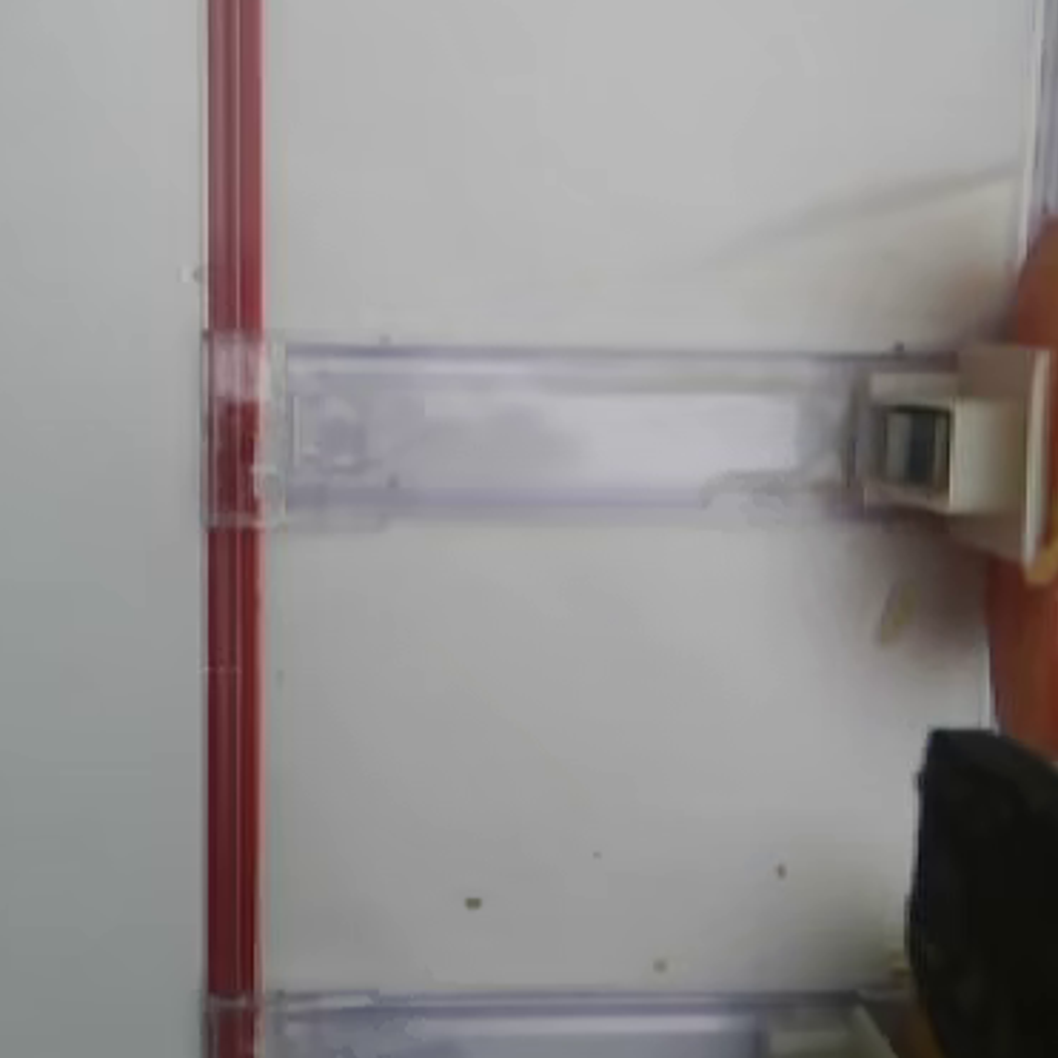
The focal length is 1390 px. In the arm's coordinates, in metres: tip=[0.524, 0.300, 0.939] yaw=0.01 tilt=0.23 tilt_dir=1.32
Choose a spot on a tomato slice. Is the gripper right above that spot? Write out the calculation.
Tomato slice: at (1056, 614)
Where the gripper would land: (376, 527)
Offset right in the picture ≈ 0.113 m
Offset up in the picture ≈ -0.007 m
Picture right, in the arm's axes = (cos(yaw), sin(yaw)) = (cos(0.01), sin(0.01)) = (1.000, 0.010)
Picture up, in the arm's axes = (-sin(yaw), cos(yaw)) = (-0.010, 1.000)
Move = offset right × picture right + offset up × picture up = 0.113 × (1.000, 0.010) + (-0.007) × (-0.010, 1.000) = (0.113, -0.006) m
New position = tip + move = (0.524, 0.300) + (0.113, -0.006) = (0.637, 0.294) m
Distance to move = √(0.113² + (-0.006)²) = 0.113 m
Lined up (within 0.02 m)? 0.113 ≥ 0.02, so no
